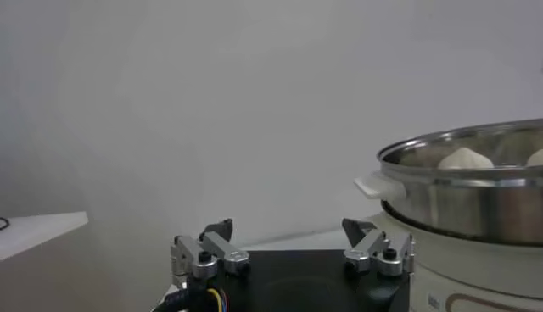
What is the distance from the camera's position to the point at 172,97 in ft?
2.23

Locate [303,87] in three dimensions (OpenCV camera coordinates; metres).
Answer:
(0.070, -0.171, 0.672)

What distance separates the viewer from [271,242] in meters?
0.71

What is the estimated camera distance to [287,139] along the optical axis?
0.69m

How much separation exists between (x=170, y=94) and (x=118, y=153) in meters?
0.20

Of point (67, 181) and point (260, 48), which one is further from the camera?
point (67, 181)

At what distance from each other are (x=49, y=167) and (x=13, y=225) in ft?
0.83

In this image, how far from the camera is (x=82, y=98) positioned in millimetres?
687

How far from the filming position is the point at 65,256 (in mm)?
750

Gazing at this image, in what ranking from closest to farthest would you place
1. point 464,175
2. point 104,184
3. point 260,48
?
point 464,175, point 260,48, point 104,184

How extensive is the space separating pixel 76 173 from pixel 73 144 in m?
0.07

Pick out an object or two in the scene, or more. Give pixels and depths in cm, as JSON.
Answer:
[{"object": "steamer wall", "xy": [475, 182], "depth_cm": 25.6}]

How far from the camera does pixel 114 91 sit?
0.68 m

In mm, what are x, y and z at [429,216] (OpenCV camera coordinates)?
(172, 64, 306)

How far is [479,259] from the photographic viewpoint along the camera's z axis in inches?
10.74

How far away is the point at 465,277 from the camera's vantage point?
289mm

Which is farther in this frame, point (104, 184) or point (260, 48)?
point (104, 184)

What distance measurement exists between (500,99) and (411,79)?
0.735ft
